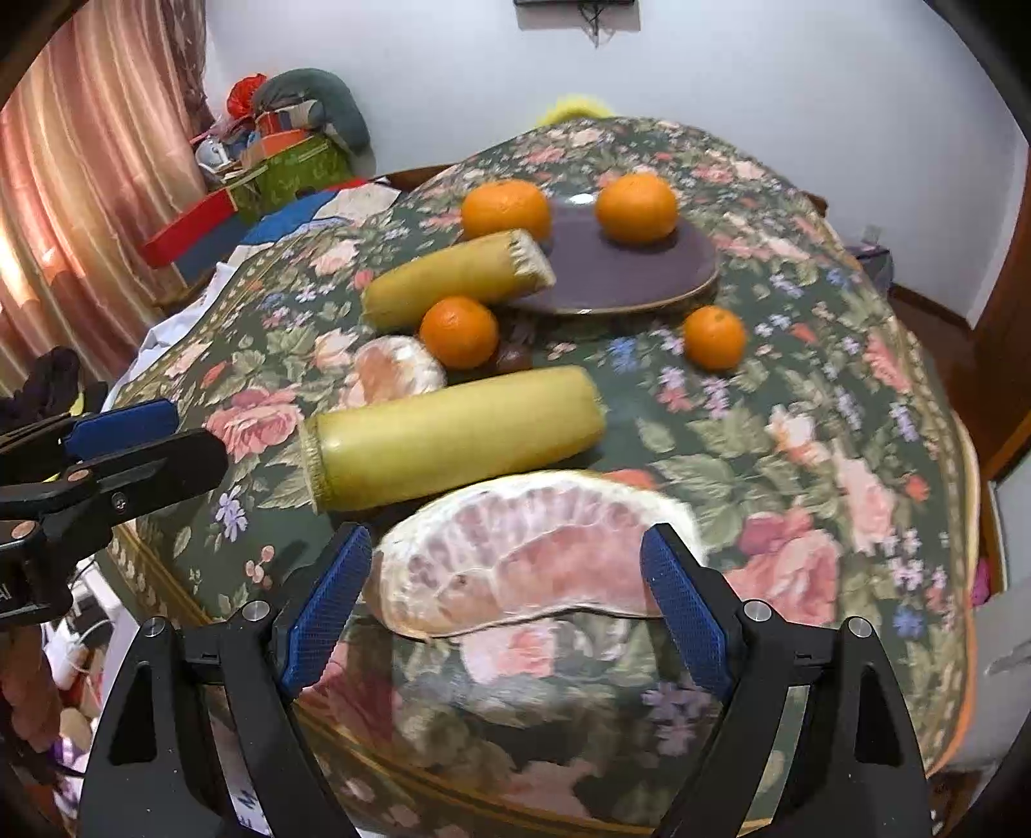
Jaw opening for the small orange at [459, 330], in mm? 37 millimeters, roughly.
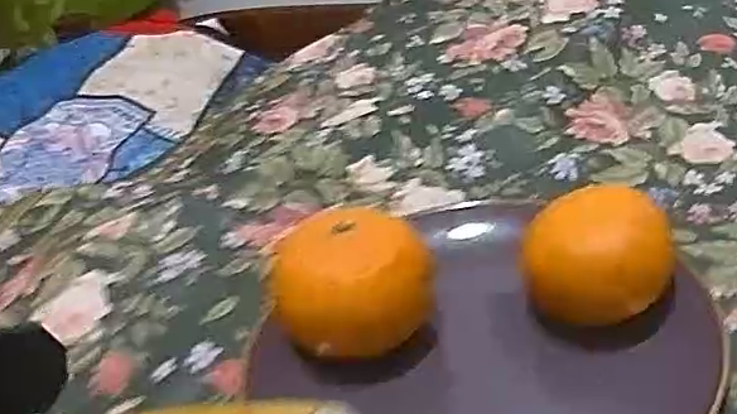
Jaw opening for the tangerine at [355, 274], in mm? 66 millimeters, roughly.
